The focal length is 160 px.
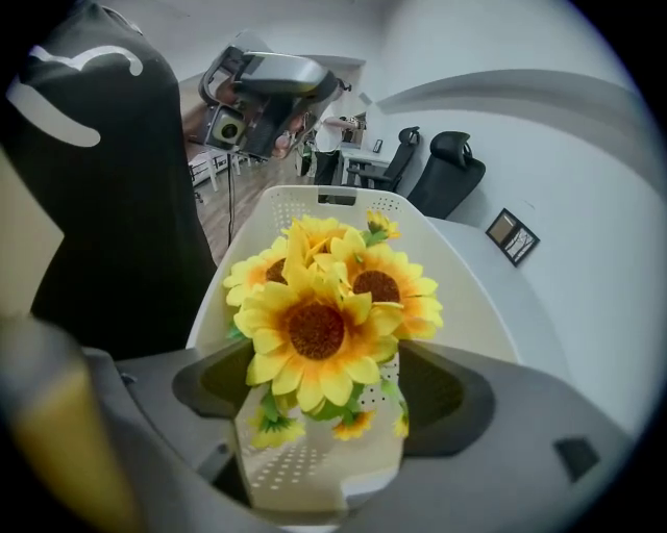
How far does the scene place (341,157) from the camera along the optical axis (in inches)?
71.00

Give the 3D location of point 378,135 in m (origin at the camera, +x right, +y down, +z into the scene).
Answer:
(0.729, -1.813, 1.780)

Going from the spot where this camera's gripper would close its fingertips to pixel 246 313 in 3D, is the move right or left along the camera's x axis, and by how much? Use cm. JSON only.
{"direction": "left", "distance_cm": 3.3}

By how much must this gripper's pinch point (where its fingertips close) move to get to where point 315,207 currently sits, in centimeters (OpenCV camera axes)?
(-1.4, -15.7, 16.7)

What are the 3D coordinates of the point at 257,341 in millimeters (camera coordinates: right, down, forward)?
(-33, 37, 68)

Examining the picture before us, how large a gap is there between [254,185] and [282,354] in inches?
129.25

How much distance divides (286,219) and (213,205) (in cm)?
275.1

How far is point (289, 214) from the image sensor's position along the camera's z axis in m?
0.267

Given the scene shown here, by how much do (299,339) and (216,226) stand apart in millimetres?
2279

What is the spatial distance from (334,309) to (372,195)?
0.253m

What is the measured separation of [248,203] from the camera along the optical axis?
84.12 inches

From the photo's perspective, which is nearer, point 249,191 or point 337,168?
point 337,168

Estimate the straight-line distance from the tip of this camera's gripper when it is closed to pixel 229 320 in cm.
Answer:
8.2

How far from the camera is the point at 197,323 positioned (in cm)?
8.5

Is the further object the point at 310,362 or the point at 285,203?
the point at 285,203

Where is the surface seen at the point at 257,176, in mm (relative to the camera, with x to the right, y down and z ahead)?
(-1517, -1954, 3040)

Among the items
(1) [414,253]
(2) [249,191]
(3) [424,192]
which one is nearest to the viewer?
(1) [414,253]

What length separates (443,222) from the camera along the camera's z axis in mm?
546

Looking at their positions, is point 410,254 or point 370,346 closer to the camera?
point 370,346

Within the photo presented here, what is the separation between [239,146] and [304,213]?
0.152 metres

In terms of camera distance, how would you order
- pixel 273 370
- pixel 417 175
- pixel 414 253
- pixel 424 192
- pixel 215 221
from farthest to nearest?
1. pixel 215 221
2. pixel 417 175
3. pixel 424 192
4. pixel 414 253
5. pixel 273 370

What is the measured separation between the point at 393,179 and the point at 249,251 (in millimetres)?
1317

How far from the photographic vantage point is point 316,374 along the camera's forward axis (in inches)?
2.59

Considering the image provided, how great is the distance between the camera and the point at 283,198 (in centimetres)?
25.2

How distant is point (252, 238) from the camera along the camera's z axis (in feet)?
0.585

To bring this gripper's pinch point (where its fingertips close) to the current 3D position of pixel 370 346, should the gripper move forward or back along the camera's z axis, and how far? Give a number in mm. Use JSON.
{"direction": "back", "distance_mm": 38}

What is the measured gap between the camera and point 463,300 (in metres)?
0.138
